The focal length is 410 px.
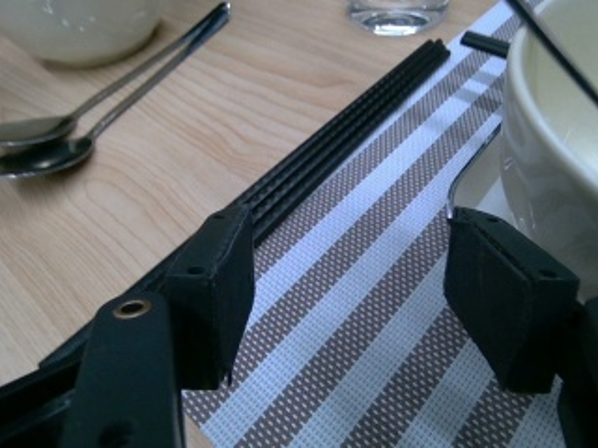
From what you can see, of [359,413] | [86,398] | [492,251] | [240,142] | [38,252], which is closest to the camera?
[86,398]

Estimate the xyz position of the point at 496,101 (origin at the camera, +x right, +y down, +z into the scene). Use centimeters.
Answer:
(9.6, -5.9, 19.2)

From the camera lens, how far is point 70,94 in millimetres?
242

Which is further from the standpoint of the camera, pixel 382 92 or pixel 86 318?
pixel 382 92

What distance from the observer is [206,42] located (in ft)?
0.86

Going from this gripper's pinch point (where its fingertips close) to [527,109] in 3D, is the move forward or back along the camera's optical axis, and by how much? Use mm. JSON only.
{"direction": "back", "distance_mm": 27}

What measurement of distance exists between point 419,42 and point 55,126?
0.672 feet

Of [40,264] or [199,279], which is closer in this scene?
[199,279]

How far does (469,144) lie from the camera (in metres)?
0.18

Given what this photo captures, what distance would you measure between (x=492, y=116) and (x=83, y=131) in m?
0.21

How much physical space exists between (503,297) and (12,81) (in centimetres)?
30.4

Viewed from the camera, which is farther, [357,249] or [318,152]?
[318,152]

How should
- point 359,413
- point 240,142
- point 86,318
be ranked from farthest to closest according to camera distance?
point 240,142 > point 86,318 > point 359,413

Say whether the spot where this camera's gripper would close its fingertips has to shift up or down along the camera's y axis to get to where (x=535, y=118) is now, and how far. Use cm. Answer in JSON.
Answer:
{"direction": "up", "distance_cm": 2.9}

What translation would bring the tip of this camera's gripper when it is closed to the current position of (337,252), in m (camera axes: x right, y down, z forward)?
(0.001, 0.004, 0.039)

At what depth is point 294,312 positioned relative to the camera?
0.14 m

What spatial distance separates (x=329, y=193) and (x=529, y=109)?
0.304ft

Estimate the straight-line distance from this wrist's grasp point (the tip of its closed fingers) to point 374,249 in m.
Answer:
0.04

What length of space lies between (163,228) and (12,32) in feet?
0.52

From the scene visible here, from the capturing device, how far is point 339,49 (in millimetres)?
238

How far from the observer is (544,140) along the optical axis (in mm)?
81

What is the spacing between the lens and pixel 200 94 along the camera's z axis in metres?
0.23

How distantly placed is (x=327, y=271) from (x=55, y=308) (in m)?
0.10

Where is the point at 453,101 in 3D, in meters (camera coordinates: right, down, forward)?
(0.076, -0.060, 0.196)

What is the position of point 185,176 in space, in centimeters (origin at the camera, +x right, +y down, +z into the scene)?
(-5.1, -2.2, 18.7)

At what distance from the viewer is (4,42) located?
0.30 metres

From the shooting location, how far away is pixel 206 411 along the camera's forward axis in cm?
12.3
